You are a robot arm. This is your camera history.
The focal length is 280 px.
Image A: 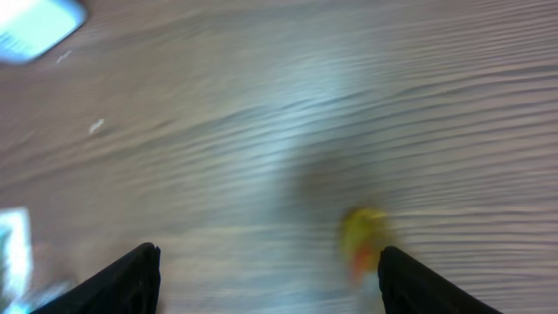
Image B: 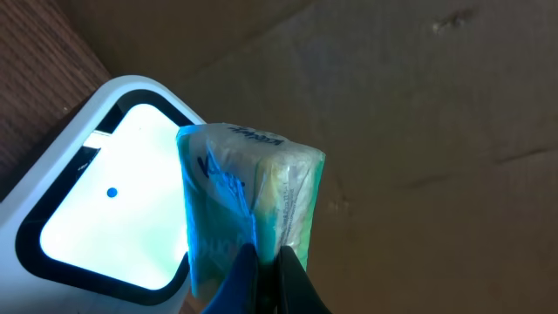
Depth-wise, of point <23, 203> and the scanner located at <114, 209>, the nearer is point <23, 203>.
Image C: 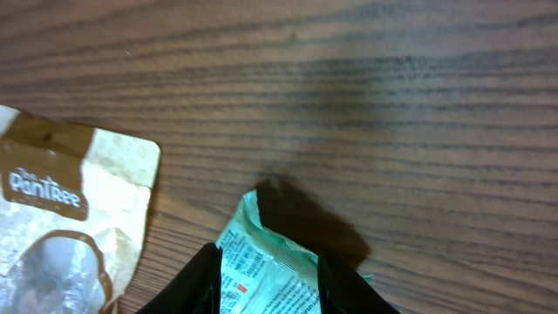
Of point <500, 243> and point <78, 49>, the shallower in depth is point <500, 243>.
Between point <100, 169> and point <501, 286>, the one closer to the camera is point <501, 286>.
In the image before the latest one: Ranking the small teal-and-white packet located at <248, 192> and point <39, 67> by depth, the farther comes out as point <39, 67>.
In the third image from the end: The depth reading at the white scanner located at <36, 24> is 0.27 m.
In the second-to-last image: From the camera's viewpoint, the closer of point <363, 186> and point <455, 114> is point <455, 114>.
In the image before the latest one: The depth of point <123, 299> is 0.12 m.
